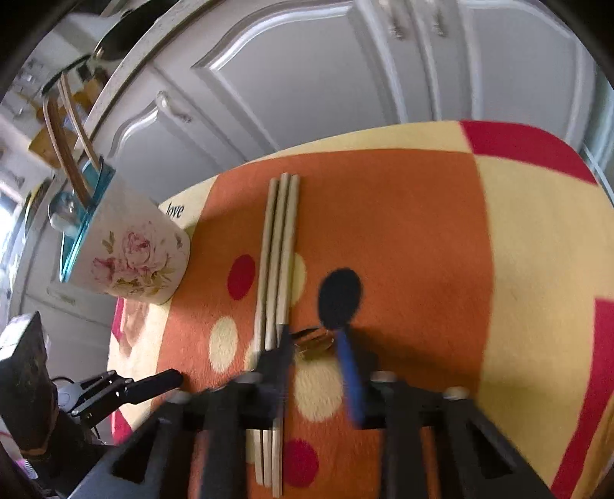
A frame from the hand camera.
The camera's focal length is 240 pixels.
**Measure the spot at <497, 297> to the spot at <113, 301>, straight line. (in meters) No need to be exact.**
0.86m

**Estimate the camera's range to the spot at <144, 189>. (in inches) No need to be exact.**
25in

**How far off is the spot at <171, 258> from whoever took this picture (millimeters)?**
193mm

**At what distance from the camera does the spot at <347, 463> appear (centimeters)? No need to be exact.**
10cm

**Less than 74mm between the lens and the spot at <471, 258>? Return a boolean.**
false

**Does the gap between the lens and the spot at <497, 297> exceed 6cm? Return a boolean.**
true

